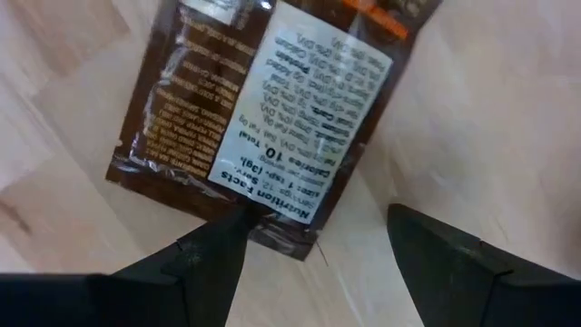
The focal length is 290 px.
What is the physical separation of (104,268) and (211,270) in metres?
0.073

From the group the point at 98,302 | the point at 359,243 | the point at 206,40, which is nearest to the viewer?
the point at 98,302

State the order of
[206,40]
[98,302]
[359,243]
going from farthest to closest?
[359,243] → [206,40] → [98,302]

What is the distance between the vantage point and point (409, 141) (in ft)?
0.333

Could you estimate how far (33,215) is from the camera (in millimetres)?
108

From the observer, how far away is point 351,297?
0.116 metres

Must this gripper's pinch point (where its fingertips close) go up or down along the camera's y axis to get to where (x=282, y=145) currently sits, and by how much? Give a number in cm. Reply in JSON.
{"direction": "up", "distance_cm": 2.6}

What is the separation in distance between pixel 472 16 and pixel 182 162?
0.346 ft

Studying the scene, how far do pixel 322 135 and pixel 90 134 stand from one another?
8.0 centimetres

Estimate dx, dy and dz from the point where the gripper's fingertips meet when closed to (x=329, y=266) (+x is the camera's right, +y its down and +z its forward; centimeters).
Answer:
(0.4, 2.0, 0.3)

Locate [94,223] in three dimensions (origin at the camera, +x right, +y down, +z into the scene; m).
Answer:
(-0.074, 0.022, 0.109)

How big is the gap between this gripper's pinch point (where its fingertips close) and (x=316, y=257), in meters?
0.016

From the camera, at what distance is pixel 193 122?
9.6 cm

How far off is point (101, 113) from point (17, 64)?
0.097 feet

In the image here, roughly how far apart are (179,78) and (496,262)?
0.322ft

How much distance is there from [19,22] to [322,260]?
129 millimetres

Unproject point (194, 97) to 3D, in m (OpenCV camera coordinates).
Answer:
(-0.031, -0.022, 0.094)

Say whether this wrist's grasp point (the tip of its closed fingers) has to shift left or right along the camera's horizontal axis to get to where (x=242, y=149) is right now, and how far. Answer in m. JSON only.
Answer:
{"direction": "left", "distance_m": 0.027}

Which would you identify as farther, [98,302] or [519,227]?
[519,227]

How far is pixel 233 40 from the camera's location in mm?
90

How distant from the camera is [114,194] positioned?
106mm

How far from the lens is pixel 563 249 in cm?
11.1

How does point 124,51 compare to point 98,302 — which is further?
point 124,51

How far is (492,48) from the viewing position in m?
0.095

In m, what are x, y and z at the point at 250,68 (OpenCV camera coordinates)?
(-0.013, -0.030, 0.091)

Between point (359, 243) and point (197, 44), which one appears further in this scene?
point (359, 243)

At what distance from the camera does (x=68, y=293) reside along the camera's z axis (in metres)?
0.035
